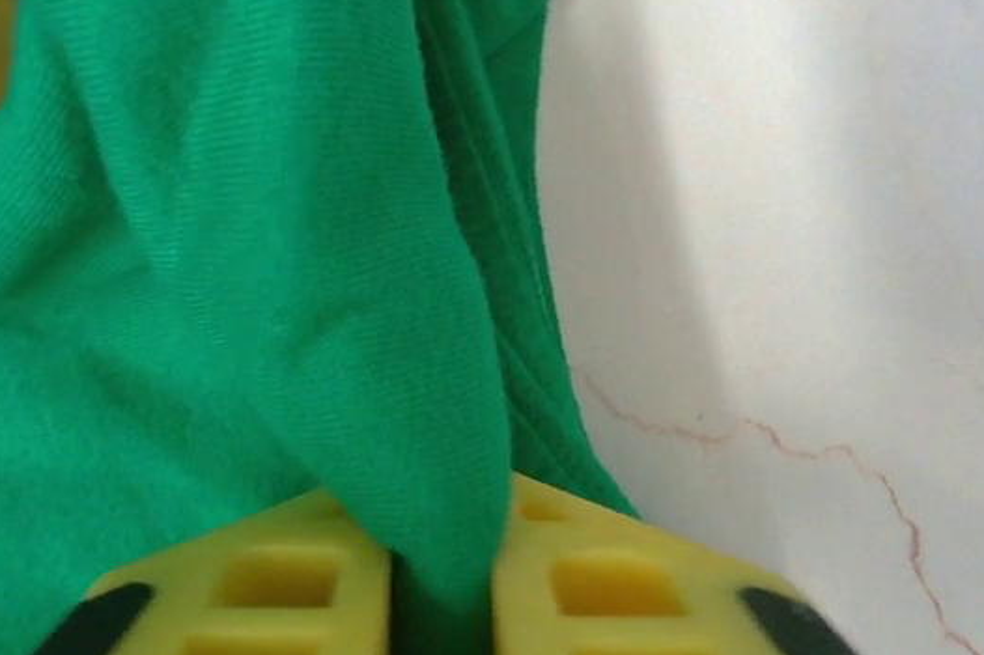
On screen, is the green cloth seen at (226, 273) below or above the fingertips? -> above
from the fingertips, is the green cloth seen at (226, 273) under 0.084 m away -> yes
